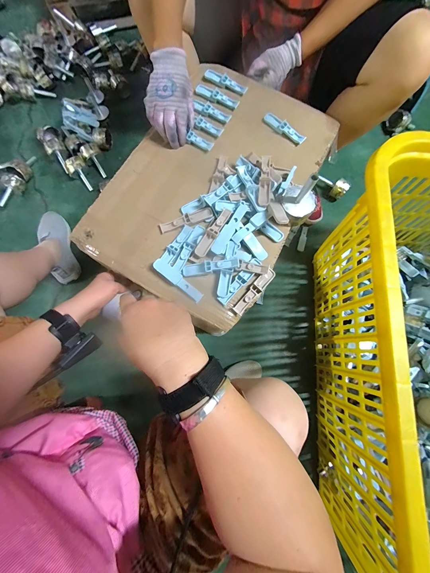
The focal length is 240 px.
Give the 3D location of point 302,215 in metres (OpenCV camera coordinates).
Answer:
(0.153, -0.124, 0.426)

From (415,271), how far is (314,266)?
249 mm

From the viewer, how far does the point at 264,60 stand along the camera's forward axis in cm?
54.5

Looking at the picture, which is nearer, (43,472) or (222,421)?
(222,421)

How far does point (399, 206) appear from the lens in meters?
0.565

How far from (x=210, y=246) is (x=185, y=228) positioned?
6.6 centimetres

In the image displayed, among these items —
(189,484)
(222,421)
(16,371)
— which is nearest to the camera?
(222,421)

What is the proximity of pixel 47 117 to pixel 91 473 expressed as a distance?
3.655 feet

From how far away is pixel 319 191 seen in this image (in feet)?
2.786

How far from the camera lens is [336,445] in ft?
1.763

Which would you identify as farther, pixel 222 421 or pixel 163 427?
pixel 163 427

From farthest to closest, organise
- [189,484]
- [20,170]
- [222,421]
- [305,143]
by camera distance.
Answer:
[20,170], [305,143], [189,484], [222,421]

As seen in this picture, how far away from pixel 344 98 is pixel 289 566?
78.8 cm

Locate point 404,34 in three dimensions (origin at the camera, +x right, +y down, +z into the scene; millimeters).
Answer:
(327, -436, 422)

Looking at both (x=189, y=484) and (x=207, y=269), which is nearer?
(x=189, y=484)

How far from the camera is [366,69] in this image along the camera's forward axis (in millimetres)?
503

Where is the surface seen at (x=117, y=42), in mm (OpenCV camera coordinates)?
(-369, -926, 925)

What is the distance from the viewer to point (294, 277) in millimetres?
778

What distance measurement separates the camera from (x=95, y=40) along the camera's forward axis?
91.6cm

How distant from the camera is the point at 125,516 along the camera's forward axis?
0.903ft

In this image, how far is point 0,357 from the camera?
13.23 inches

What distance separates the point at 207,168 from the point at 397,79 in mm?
400

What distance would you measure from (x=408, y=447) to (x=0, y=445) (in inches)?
20.03
